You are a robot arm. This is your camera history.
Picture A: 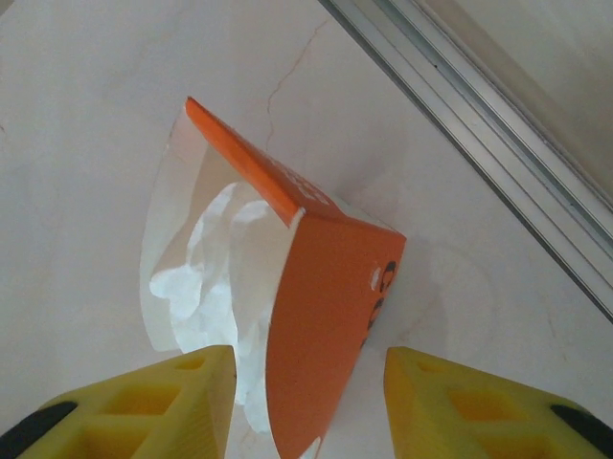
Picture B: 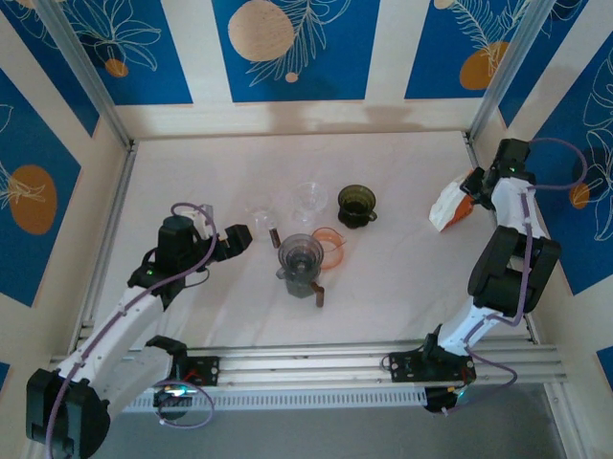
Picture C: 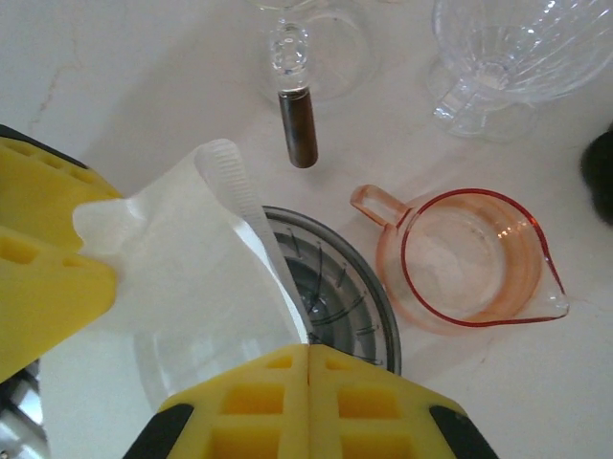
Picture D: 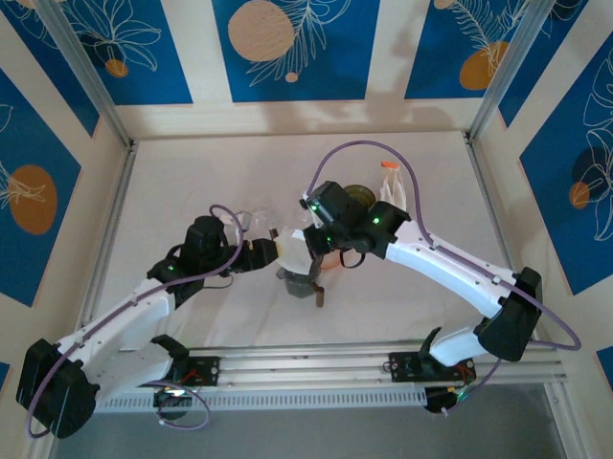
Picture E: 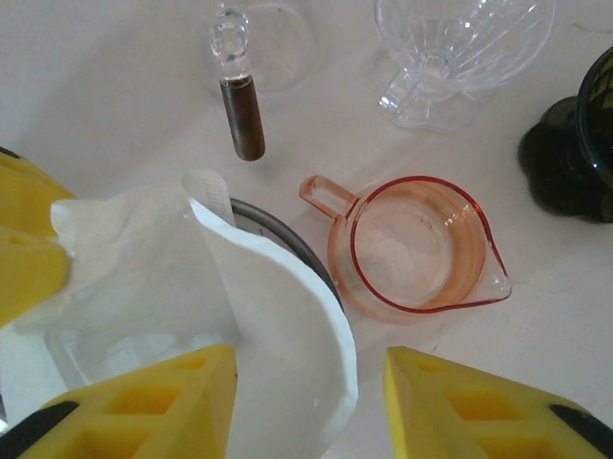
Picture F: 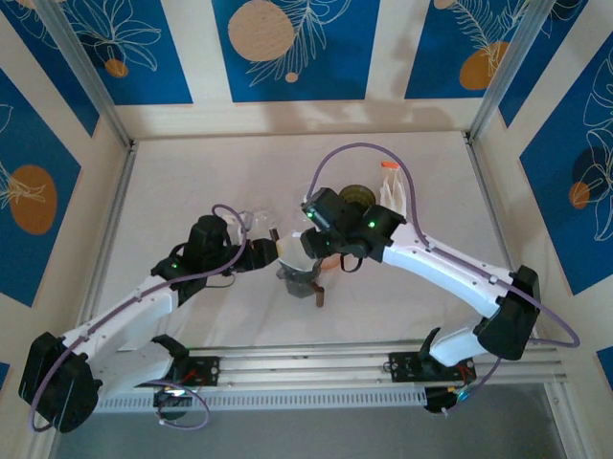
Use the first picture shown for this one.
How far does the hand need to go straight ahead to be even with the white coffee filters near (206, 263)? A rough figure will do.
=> 3 centimetres
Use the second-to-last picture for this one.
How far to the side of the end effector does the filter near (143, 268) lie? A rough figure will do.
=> left 6 centimetres
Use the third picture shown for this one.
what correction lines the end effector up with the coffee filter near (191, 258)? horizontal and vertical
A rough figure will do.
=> left 4 centimetres, up 1 centimetre
